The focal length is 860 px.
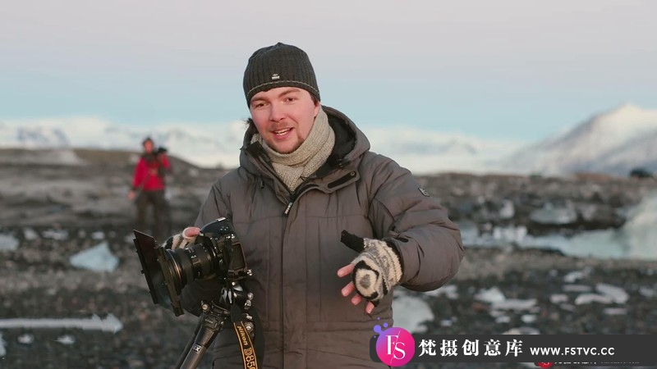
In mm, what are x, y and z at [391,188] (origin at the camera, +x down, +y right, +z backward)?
(13, 214, -2936)

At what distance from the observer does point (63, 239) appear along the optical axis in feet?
47.5

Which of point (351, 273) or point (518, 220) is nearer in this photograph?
point (351, 273)

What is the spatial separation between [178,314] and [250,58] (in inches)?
40.0

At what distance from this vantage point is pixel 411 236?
2.74 metres

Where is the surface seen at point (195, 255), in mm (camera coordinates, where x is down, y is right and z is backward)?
(232, -435, -2814)

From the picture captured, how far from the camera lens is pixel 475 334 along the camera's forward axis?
828 centimetres

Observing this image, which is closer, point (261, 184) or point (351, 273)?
point (351, 273)

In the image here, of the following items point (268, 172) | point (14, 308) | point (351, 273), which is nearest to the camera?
point (351, 273)

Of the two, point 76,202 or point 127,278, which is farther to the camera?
point 76,202

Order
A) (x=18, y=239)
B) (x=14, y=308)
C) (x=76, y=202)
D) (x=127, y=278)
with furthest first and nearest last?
1. (x=76, y=202)
2. (x=18, y=239)
3. (x=127, y=278)
4. (x=14, y=308)

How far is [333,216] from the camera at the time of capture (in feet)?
9.61

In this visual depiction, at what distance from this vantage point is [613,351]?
6.98 meters

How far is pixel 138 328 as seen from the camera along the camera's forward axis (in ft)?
27.9

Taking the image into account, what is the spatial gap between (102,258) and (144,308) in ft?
11.7

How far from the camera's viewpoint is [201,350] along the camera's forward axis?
9.37 ft

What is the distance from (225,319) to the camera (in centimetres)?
292

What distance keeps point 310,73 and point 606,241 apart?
42.5 feet

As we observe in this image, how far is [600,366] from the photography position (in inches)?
278

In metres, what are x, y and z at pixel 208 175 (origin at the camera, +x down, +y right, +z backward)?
(-0.22, -3.01, -21.62)

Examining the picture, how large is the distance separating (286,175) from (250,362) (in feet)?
2.14

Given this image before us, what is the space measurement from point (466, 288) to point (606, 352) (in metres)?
3.61

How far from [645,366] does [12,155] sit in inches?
804
